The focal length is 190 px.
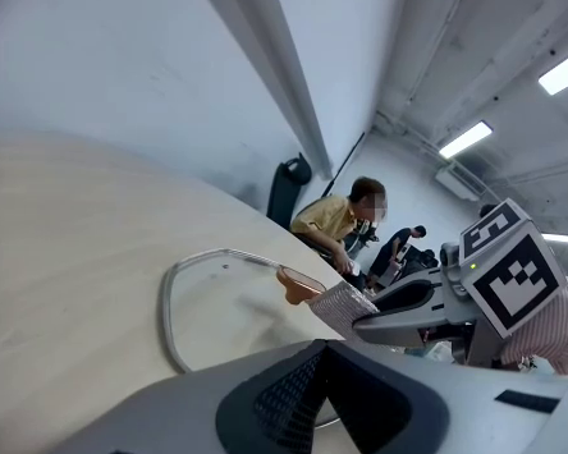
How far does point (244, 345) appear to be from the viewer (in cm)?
18.7

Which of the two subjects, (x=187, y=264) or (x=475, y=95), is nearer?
(x=187, y=264)

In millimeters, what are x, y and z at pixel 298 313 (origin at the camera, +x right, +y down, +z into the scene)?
(20, 140, 293)

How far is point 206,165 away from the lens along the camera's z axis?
106.6 centimetres

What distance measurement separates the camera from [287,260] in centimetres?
49.8

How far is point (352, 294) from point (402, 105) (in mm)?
3747

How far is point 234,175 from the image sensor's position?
4.441ft

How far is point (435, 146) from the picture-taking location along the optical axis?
114.72 inches

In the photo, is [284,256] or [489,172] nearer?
[284,256]

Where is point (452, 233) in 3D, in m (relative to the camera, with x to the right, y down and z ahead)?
(3.763, 0.099, 3.302)

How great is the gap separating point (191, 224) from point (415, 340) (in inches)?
16.31

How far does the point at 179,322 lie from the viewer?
0.572 ft

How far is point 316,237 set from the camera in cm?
109.4

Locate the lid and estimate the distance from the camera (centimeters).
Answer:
(216,302), 23.0 centimeters

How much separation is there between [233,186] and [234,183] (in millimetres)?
24

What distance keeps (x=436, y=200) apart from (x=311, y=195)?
114.21 inches

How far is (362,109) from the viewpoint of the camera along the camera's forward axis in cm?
240.3

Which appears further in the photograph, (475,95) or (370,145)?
(370,145)
